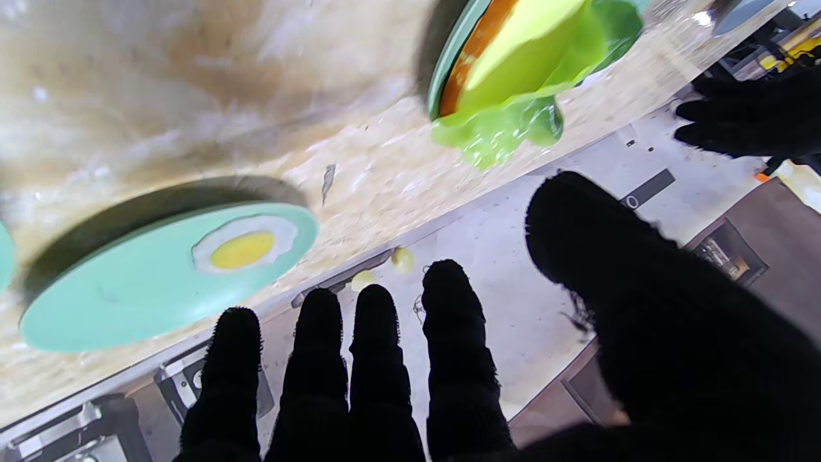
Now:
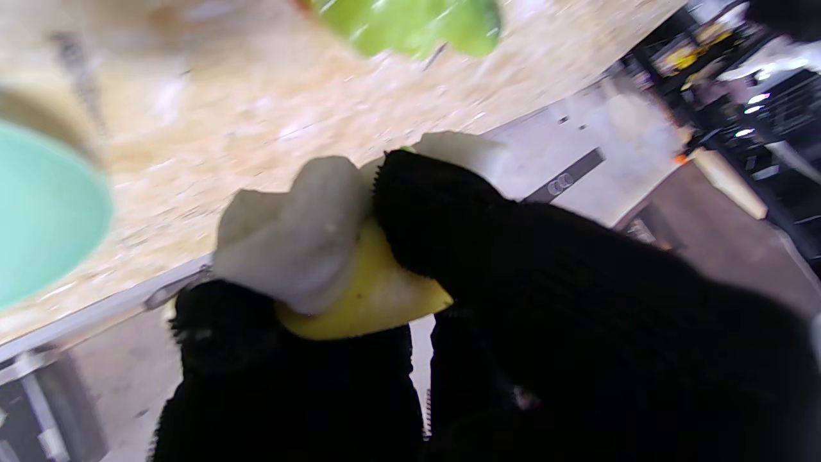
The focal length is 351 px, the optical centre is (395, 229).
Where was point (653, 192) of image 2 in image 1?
[730, 211]
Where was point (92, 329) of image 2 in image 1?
[264, 319]
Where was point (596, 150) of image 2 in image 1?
[666, 171]
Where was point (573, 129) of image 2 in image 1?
[640, 151]
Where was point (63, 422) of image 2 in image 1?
hidden
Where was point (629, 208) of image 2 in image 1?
[702, 228]
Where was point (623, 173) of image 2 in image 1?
[696, 192]
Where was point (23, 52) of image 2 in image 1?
[312, 175]
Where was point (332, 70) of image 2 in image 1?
[443, 150]
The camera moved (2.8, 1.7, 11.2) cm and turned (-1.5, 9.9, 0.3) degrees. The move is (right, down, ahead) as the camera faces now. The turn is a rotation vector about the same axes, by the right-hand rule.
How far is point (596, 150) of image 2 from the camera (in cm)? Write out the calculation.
Match in image 1: (666, 171)
Lens distortion: small
Corrected for the turn = (666, 171) rotated by (1.5, -9.9, -0.3) degrees = (580, 167)
Disparity in y = 167 - 150 = 17 px
Pixels from centre = 167 - 229 = -62 px
Depth = (focal length * move down - pixels from centre * move ahead) / disparity = (351 * 1.7 - (-62) * 11.2) / 17 = (596.7 - (-694.4)) / 17 = 1291.1 / 17 = 75.9 cm
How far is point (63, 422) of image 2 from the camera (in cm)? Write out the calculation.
Match in image 1: hidden, so can't triangulate
Depth by eye ~ 28.3 cm
